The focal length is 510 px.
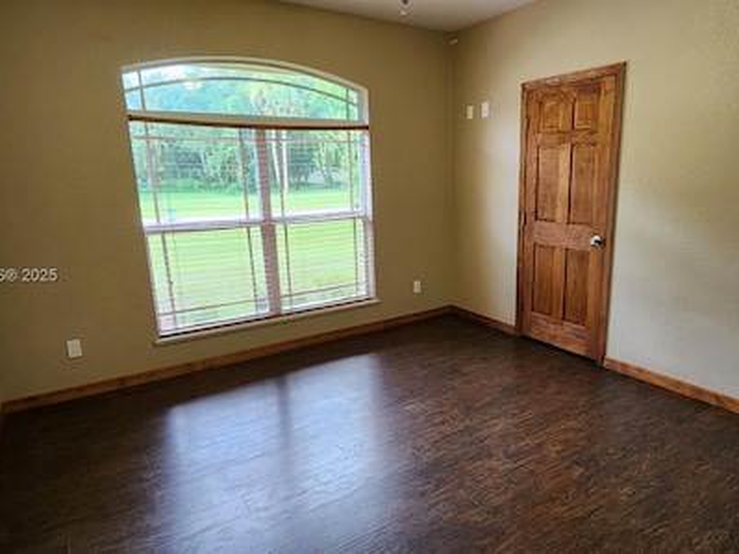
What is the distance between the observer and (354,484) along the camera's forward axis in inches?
89.6

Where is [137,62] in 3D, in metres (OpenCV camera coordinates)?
(-1.38, -1.29, 3.18)

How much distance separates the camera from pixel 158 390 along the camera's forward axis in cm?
343

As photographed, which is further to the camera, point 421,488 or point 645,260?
point 645,260

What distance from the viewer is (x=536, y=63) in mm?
3570

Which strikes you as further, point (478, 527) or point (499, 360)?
point (499, 360)

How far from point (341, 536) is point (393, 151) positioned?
3.05 m

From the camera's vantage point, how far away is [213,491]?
2.30 m

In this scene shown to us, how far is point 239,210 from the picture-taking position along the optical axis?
372 centimetres

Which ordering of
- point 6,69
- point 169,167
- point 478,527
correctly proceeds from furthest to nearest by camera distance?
point 169,167
point 6,69
point 478,527

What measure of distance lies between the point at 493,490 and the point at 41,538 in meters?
1.81

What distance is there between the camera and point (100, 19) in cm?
307

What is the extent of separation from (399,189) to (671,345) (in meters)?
2.38

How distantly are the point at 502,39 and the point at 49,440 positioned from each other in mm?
3953

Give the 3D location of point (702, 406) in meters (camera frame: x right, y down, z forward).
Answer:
(1.96, 0.76, 2.81)

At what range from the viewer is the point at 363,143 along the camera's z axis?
13.6 ft

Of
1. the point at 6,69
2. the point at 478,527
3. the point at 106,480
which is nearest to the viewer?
the point at 478,527

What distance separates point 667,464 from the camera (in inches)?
89.7

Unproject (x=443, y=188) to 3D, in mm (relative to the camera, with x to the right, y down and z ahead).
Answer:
(687, -808, 4555)

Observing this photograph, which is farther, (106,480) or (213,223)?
(213,223)

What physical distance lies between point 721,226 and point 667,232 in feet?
1.02

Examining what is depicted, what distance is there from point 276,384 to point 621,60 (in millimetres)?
3018

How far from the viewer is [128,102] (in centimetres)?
323
